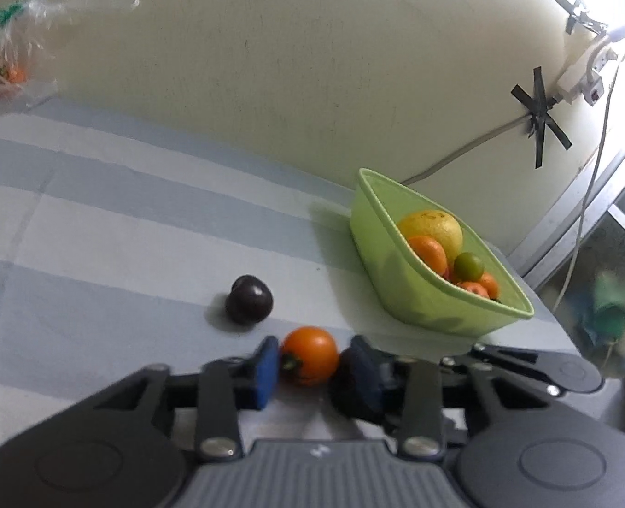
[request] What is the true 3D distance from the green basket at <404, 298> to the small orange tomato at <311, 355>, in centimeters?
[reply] 10.9
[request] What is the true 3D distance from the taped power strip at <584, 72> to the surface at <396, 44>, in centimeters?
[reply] 31.2
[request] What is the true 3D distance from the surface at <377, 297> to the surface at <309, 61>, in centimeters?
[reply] 25.1
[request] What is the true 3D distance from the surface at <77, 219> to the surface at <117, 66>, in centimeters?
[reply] 20.1
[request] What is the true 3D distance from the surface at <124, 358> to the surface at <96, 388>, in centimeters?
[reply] 2.0
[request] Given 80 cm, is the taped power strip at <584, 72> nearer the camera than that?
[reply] Yes
